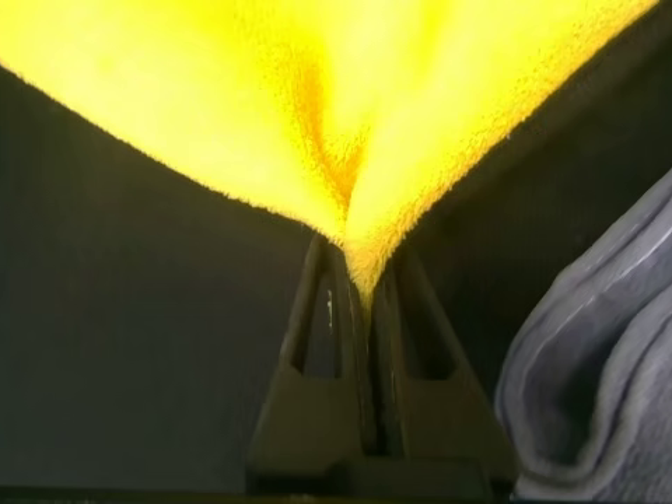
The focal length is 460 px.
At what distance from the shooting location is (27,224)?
0.508 ft

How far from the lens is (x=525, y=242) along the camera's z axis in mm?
139

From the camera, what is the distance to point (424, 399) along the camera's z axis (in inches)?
3.14

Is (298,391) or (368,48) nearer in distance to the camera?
(298,391)

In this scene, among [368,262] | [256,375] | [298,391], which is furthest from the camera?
[256,375]

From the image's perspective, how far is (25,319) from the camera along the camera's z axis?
0.162m

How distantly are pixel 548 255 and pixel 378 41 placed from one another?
0.079 m

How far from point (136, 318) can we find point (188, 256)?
3.1 cm

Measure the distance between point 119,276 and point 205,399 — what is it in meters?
0.053

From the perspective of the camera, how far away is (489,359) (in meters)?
0.145

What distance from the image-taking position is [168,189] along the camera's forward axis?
0.148 metres

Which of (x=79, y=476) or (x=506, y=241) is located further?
(x=79, y=476)

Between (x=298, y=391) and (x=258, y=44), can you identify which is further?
(x=258, y=44)

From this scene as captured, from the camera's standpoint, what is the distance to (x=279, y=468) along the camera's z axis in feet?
0.228

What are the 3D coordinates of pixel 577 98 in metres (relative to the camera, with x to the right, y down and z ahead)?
(0.068, -0.043, 0.131)

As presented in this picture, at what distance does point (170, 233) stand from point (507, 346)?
0.378 ft

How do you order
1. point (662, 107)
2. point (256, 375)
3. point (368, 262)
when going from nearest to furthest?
point (368, 262)
point (662, 107)
point (256, 375)

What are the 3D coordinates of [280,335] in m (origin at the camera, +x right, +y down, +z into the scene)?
(-0.019, 0.028, 0.154)

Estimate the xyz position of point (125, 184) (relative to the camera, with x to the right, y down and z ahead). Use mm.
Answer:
(-70, -23, 149)

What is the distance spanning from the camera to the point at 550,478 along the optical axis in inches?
4.16

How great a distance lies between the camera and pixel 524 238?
5.45 inches

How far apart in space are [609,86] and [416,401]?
10.8 cm
